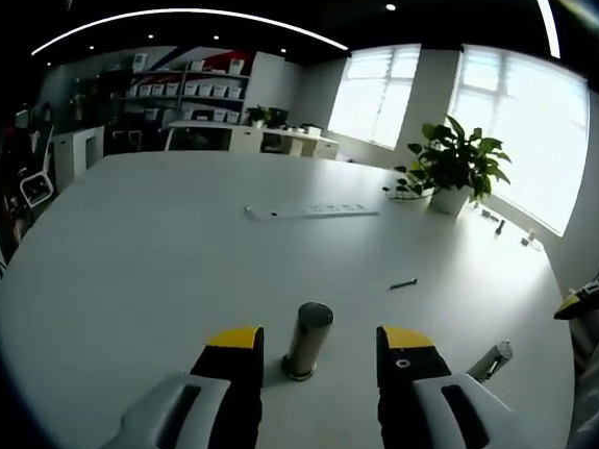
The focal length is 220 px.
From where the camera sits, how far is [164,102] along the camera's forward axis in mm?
3697

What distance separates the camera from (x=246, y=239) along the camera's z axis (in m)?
0.286

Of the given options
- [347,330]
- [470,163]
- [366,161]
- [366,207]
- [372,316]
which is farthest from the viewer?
[366,161]

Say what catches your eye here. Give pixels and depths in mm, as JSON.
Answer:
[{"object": "plain grey metal pin", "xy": [308, 341], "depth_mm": 110}]

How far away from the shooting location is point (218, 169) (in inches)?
22.18

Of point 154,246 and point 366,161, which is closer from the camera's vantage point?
point 154,246

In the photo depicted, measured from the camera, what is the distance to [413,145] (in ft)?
2.316

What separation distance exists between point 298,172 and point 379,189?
296 millimetres

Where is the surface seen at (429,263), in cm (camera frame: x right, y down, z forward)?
(21.8, 6.4, 32.1)

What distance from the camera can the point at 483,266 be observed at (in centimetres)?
35.2

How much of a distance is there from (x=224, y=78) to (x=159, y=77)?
5.154ft

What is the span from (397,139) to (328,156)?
1068 millimetres

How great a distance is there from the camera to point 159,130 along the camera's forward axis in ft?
11.080

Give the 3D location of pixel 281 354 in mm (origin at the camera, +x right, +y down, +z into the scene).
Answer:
(-15, 99, 148)

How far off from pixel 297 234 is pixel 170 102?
5285 millimetres

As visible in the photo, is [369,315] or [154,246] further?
[154,246]

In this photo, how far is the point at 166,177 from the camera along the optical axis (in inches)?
17.52

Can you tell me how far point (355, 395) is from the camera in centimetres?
12.1
